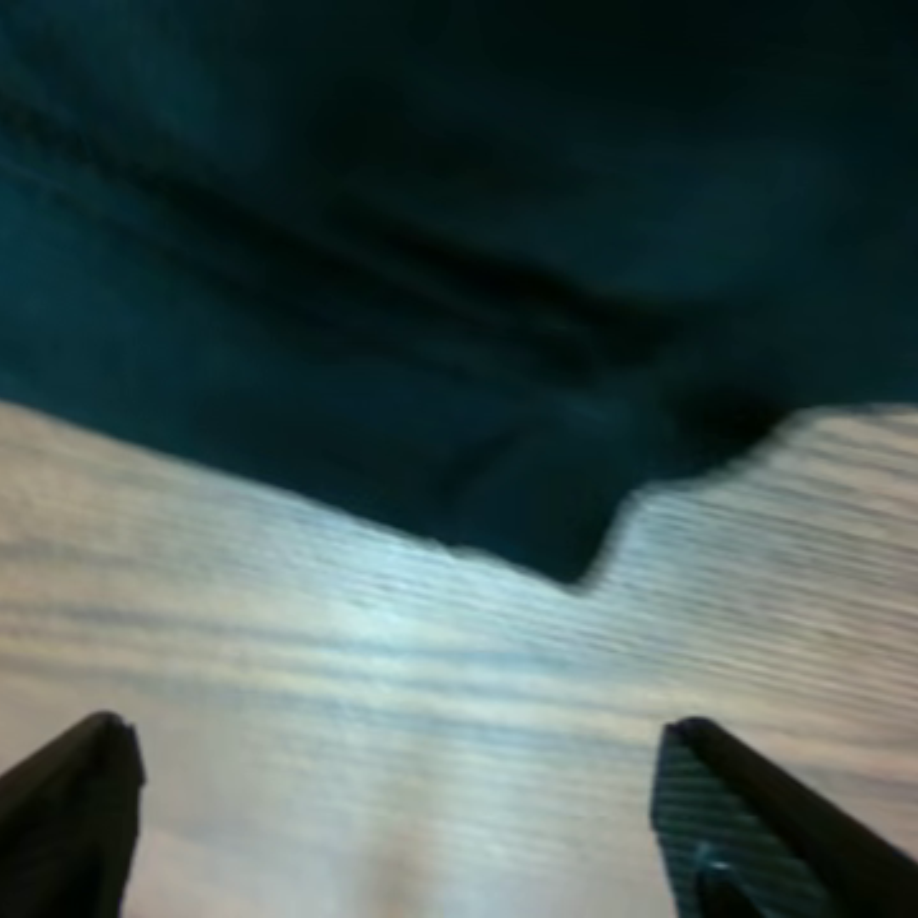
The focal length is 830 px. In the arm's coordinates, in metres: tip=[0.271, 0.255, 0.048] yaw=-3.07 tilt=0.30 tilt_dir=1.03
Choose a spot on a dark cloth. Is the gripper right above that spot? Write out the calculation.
Dark cloth: at (439, 256)
Where the gripper would land: (454, 465)
Offset right in the image ≈ -0.004 m
Offset up in the image ≈ 0.036 m
Image right, in the arm's axes = (cos(yaw), sin(yaw)) = (cos(-3.07), sin(-3.07)) = (-0.997, -0.072)
Image up, in the arm's axes = (-sin(yaw), cos(yaw)) = (0.072, -0.997)
Move = offset right × image right + offset up × image up = -0.004 × (-0.997, -0.072) + 0.036 × (0.072, -0.997) = (0.007, -0.036) m
New position = tip + move = (0.271, 0.255) + (0.007, -0.036) = (0.278, 0.219) m
Length of the move = √(0.007² + (-0.036)²) = 0.037 m
Lined up (within 0.02 m)? 0.037 ≥ 0.02, so no
